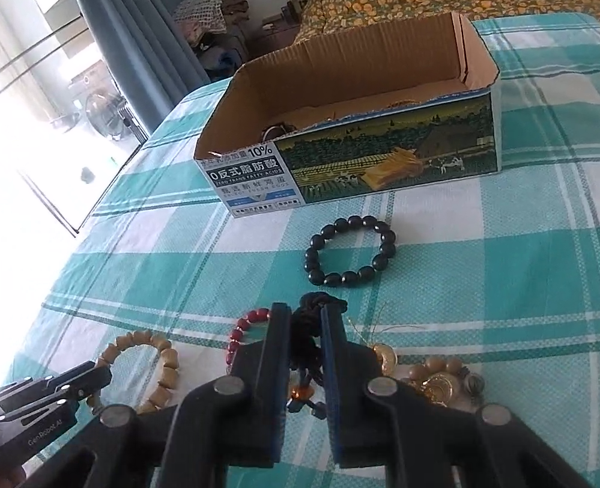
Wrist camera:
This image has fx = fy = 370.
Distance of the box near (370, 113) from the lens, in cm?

26.8 centimeters

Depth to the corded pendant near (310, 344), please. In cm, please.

13.0 centimeters

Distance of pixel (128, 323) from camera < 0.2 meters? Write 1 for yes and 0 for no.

0

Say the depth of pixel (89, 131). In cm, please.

245.7 centimeters

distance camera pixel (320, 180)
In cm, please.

33.0 centimeters

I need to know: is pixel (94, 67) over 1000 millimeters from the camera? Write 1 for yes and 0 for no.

1

